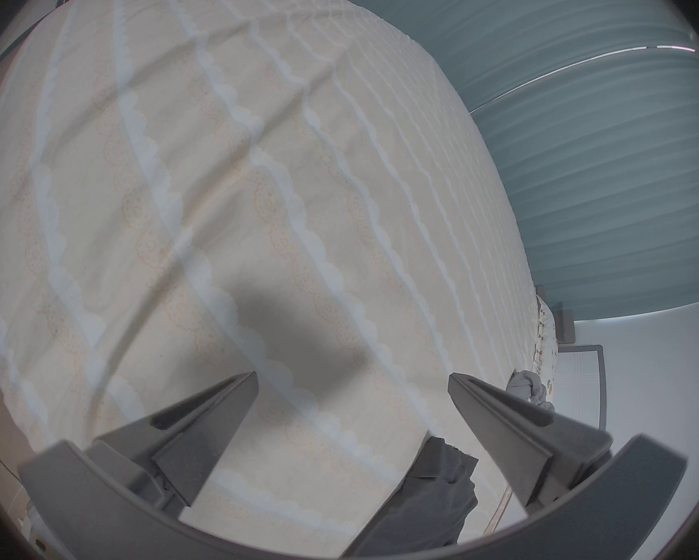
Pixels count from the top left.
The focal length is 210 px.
How far is point (442, 227) located from point (345, 278)? Measure in centimetres.
20.0 centimeters

What depth would a depth sensor at the camera report for point (269, 190)? Measure in centimetres.
13.6 centimeters

Camera-to-point (345, 278) range? Measure in centimetres.
16.7 centimeters

How far into the scene is point (375, 232), counting from the camera? Measure in centimetres.
19.6 centimeters

Estimate depth: point (337, 118). Measure in centimetres.
18.7 centimeters

Kindly provide the distance between point (375, 232) and point (510, 275). Measure in centimetres.
60.6 centimeters

If you measured straight from point (252, 262) to point (269, 190) with a ruler, what would you get? Measure in centimetres.
5.5 centimeters

